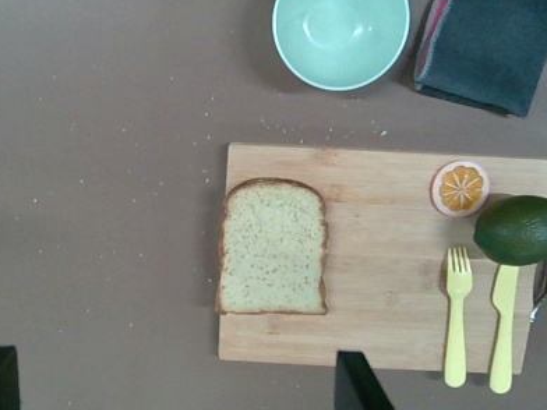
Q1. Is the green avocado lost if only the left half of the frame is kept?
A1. yes

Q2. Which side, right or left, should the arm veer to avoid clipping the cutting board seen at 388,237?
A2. left

